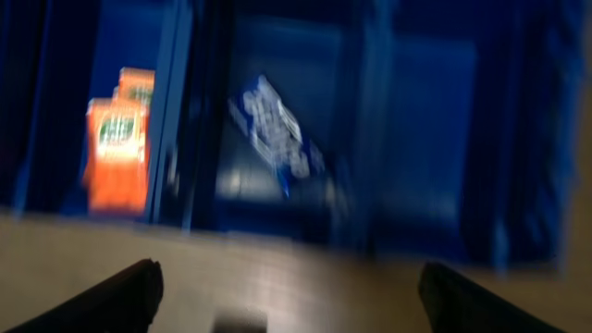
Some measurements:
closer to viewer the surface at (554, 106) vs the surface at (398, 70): surface at (554, 106)
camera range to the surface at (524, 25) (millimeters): 178
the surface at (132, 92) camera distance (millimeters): 194
